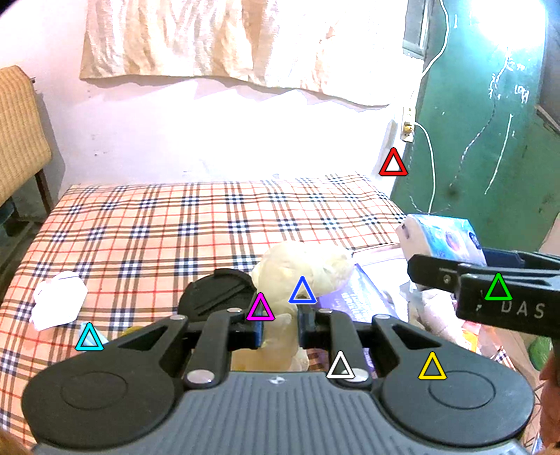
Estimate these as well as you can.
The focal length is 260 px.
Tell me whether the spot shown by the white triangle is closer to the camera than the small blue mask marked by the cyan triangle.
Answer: Yes
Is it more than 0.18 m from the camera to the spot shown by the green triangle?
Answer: No
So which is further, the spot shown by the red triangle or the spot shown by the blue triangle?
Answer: The spot shown by the red triangle
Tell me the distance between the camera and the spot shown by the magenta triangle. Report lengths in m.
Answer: 0.121 m
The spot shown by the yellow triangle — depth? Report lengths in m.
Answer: 0.058 m
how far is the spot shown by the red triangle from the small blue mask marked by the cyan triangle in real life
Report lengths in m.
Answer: 1.334 m
